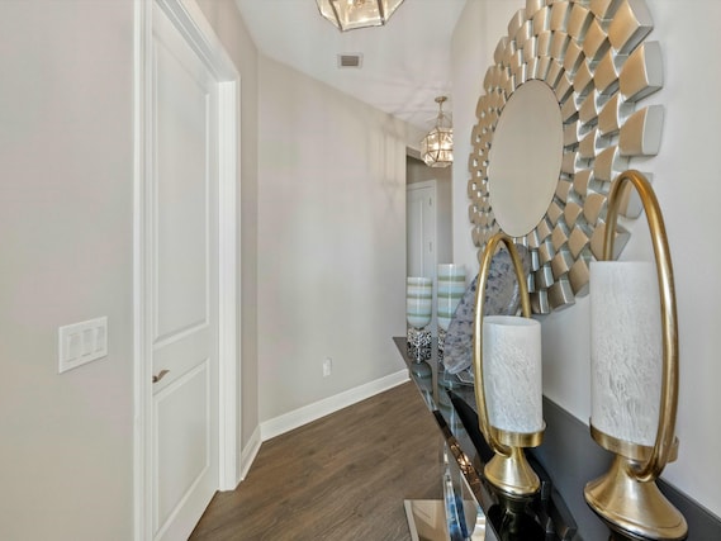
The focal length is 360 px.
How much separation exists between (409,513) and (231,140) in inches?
84.1

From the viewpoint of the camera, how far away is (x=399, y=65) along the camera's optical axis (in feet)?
8.88

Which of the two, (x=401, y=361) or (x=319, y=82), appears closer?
(x=319, y=82)

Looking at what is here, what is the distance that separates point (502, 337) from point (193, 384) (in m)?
1.54

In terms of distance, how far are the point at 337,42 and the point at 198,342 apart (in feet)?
6.94

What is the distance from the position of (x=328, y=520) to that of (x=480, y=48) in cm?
238

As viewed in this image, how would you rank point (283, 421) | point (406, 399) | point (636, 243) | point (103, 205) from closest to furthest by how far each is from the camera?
point (636, 243) → point (103, 205) → point (283, 421) → point (406, 399)

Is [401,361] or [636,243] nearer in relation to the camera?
[636,243]

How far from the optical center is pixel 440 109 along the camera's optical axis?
3.34m

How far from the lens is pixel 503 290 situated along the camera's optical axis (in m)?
1.07

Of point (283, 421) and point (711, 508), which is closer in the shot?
point (711, 508)

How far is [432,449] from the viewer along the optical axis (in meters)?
2.45

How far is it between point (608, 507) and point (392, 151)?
3496 mm

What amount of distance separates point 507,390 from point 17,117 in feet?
3.67

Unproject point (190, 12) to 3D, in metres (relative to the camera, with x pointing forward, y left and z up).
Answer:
(1.44, 0.70, 1.06)

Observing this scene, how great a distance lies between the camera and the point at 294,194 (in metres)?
2.73

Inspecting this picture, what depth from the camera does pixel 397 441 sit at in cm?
254

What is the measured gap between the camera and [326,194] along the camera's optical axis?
9.78 feet

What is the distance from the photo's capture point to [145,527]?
1160mm

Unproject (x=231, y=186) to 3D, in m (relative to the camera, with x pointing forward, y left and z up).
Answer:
(1.95, 0.72, 0.46)

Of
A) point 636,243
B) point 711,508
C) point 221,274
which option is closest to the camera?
point 711,508

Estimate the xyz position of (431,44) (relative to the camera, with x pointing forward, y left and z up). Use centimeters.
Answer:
(243, -47, 151)

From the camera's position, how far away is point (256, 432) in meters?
2.41
